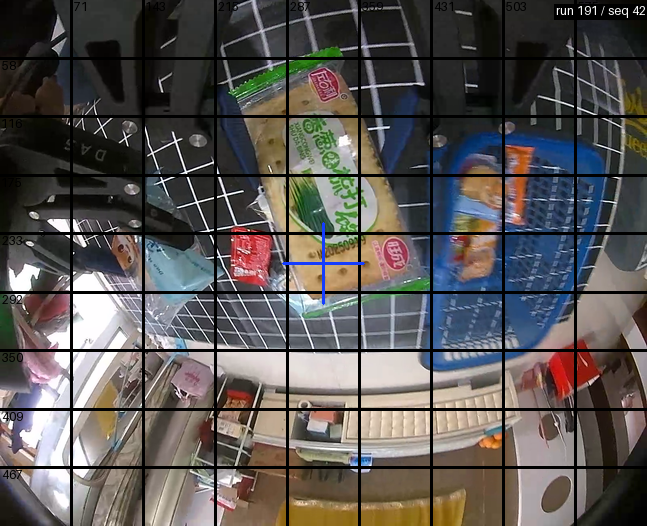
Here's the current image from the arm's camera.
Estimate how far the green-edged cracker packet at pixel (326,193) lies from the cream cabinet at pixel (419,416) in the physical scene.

About 61.1 in.

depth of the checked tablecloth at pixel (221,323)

About 18.1 in.

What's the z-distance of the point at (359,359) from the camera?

About 47.2 in.

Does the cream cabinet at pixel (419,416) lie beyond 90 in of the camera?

No.

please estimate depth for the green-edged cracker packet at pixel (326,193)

About 4.1 in.

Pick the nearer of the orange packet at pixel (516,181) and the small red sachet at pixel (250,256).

The orange packet.

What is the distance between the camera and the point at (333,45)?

About 7.2 in.

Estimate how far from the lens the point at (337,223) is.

About 4.2 in.

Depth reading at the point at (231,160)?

About 3.4 in.

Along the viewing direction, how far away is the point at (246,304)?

About 16.2 in.

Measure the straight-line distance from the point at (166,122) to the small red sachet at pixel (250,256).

About 11.3 in.

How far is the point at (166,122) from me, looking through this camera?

About 2.5 in.

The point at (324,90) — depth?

About 3.7 in.

